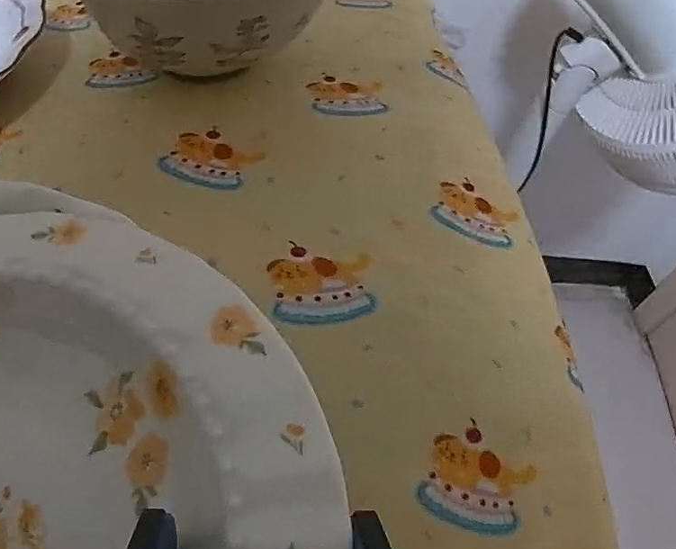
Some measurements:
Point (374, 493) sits 16.2 cm from the camera.
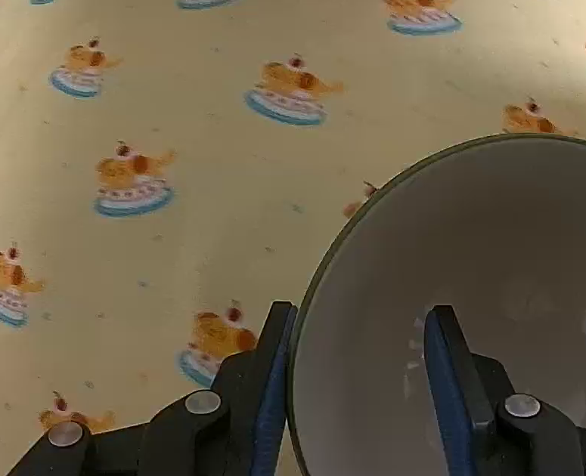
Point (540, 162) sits 10.6 cm from the camera.
